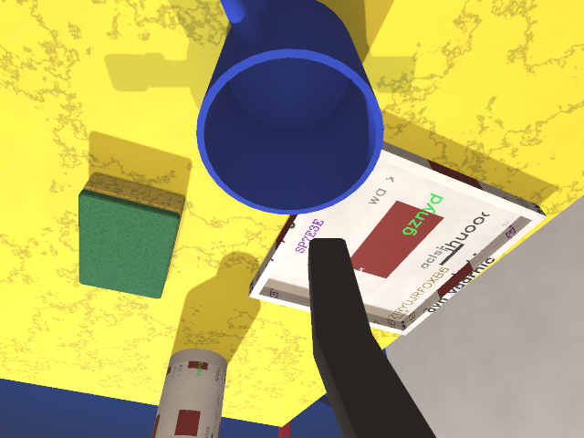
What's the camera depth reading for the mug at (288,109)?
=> 23.0 cm
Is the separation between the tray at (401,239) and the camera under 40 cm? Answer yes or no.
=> yes
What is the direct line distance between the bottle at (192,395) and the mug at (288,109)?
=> 31.2 cm
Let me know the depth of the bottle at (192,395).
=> 38.8 cm
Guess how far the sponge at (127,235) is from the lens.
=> 27.0 cm
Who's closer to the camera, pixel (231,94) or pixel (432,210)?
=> pixel (231,94)
